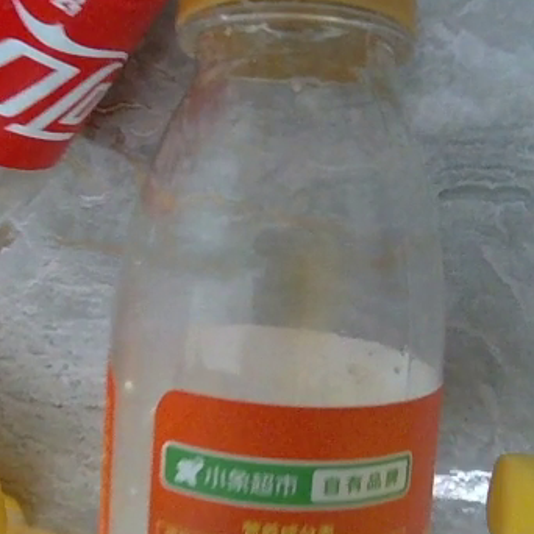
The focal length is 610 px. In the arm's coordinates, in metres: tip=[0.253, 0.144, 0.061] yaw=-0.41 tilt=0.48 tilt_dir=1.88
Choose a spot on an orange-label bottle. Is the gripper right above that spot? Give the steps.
Orange-label bottle: pixel (291, 514)
Spot straight below the gripper: (246, 489)
Offset right in the image ≈ 0.010 m
Offset up in the image ≈ 0.002 m
Image right, in the arm's axes = (cos(yaw), sin(yaw)) = (cos(-0.41), sin(-0.41)) = (0.917, -0.399)
Image up, in the arm's axes = (-sin(yaw), cos(yaw)) = (0.399, 0.917)
Move = offset right × image right + offset up × image up = 0.010 × (0.917, -0.399) + 0.002 × (0.399, 0.917) = (0.010, -0.002) m
Goal = tip + move = (0.253, 0.144) + (0.010, -0.002) = (0.263, 0.142) m
Distance to move = √(0.010² + (-0.002)²) = 0.010 m
Lined up (within 0.02 m)? 0.010 < 0.02, so yes
